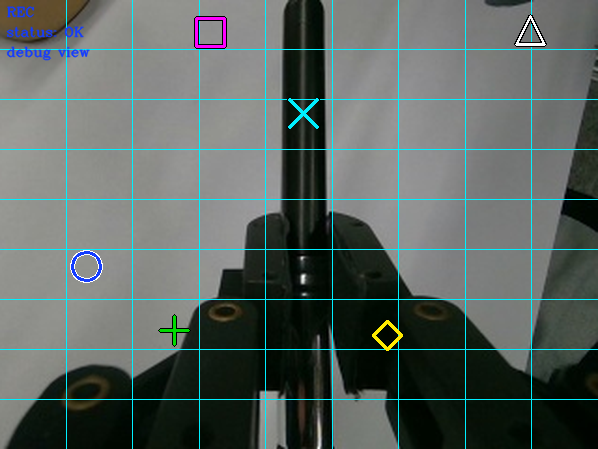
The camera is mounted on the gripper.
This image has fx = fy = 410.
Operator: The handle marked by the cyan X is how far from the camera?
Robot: The depth is 0.093 meters.
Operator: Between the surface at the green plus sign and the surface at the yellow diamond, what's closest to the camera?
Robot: The surface at the yellow diamond, it seems.
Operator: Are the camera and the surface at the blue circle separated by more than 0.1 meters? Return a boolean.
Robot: true
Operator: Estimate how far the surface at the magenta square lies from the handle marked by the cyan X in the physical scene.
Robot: Somewhere around 0.183 meters.
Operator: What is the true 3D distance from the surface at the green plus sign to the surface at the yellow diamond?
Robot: Close to 0.130 meters.
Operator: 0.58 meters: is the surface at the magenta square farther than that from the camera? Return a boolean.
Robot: false
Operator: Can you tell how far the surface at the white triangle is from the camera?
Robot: I'd estimate 0.254 meters.
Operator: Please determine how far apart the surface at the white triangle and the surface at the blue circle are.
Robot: Straight line: 0.283 meters.
